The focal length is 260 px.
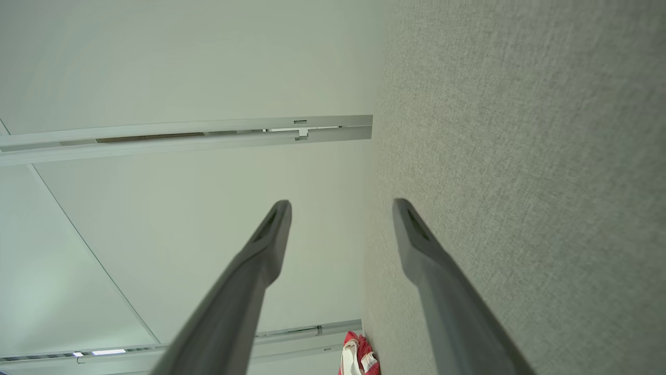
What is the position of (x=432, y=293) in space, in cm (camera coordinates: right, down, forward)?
(2.7, 3.0, 7.1)

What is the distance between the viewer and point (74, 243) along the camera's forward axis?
0.825 metres

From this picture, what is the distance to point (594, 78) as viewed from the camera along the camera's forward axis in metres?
0.095

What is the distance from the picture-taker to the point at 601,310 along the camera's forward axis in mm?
101

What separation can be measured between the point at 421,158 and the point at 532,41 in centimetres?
12.3

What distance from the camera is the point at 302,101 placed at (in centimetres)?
69.2

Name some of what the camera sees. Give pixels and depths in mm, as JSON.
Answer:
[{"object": "garment", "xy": [359, 356], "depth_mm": 502}]

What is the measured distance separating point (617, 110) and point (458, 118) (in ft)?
0.302

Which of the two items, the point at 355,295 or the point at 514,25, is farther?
the point at 355,295

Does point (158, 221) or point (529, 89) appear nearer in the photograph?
point (529, 89)

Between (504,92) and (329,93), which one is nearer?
(504,92)

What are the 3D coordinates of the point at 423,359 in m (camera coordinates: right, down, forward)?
(0.094, 0.179, 0.262)

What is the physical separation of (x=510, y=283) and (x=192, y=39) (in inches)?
28.81

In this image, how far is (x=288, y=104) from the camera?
69.0 centimetres

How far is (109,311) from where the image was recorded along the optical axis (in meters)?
1.019

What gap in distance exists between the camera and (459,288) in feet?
0.222

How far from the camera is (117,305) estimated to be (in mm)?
1006

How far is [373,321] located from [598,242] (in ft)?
1.391
